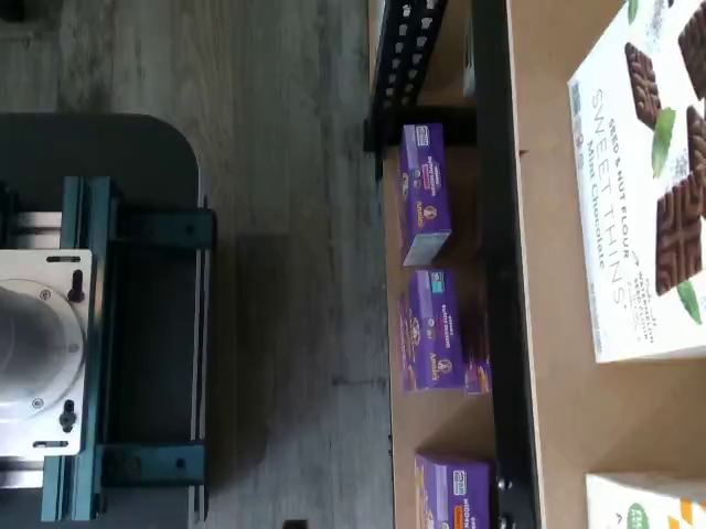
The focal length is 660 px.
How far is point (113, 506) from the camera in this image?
2.132 feet

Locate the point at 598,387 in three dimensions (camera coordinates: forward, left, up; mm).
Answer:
(310, -110, -51)

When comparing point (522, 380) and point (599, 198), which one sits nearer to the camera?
point (599, 198)

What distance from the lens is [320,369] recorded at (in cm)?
101.6

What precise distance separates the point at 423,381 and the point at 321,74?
59.7 cm

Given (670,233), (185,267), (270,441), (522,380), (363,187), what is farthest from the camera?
(363,187)

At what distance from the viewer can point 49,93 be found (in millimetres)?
1087

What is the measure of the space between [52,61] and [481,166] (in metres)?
0.959

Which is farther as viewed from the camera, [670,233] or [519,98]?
[519,98]

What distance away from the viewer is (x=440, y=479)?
725 mm

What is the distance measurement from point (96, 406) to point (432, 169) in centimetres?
45.0

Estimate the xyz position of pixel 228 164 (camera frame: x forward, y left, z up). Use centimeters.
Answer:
(107.6, 21.6, 18.1)

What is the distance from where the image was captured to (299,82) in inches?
43.84

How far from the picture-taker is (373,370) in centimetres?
102.1

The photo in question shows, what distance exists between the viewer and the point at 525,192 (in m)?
0.329

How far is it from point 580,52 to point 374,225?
2.404ft

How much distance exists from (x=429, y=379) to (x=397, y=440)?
0.215 m

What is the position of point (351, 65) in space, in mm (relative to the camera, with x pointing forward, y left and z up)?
(1125, 19, 356)

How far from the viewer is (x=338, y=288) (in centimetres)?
104.4

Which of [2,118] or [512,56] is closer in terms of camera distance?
[512,56]

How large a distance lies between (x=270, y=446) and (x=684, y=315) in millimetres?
829

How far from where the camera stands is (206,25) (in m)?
1.125

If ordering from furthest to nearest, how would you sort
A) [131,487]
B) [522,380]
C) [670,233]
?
[131,487]
[522,380]
[670,233]
